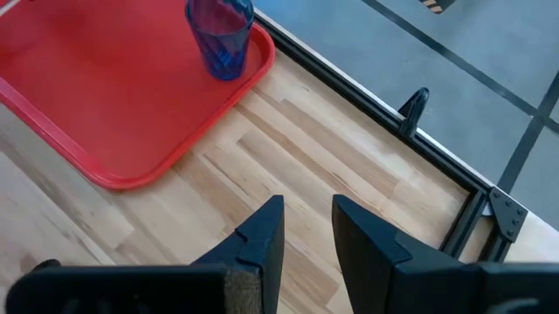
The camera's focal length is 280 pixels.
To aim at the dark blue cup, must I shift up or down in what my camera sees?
Should be up.

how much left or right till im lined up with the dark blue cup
About 108 millimeters left.

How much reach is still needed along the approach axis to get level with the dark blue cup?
Around 370 millimeters to go.

